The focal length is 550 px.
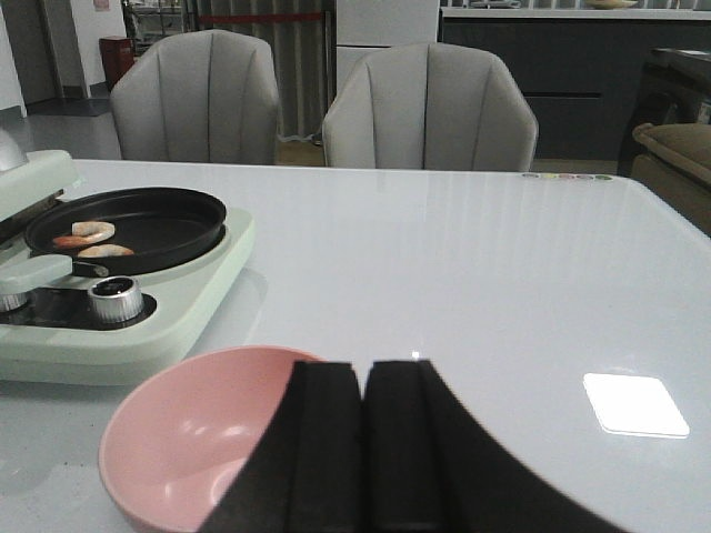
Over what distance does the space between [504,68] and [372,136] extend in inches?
13.26

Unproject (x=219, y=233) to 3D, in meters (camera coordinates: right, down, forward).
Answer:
(-0.121, -0.018, 0.498)

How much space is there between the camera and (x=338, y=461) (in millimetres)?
80

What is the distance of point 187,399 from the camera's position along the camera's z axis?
1.094 ft

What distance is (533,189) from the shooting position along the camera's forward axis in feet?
2.714

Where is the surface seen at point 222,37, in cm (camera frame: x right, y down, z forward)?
(-37.6, -62.7, 159.6)

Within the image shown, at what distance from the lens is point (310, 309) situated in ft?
1.659

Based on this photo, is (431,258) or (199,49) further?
(199,49)

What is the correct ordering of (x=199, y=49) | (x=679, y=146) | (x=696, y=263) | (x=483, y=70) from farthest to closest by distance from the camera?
(x=199, y=49) → (x=679, y=146) → (x=483, y=70) → (x=696, y=263)

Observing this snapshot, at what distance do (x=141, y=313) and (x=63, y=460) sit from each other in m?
0.100

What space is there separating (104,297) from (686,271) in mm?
556

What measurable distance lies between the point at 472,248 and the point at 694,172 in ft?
3.260

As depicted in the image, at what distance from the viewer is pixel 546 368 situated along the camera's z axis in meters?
0.427

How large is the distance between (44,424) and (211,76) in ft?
4.583

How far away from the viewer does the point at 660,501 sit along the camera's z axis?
1.033ft

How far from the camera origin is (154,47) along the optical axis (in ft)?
5.188

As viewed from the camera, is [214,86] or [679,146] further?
[214,86]

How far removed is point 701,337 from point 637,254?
16.6 cm

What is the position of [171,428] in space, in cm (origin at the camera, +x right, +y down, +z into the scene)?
(-10.8, 10.5, 33.0)

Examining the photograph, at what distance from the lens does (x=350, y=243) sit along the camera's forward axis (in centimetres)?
64.0

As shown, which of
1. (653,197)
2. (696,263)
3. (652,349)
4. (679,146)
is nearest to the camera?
(652,349)

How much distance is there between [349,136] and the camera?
1.256m
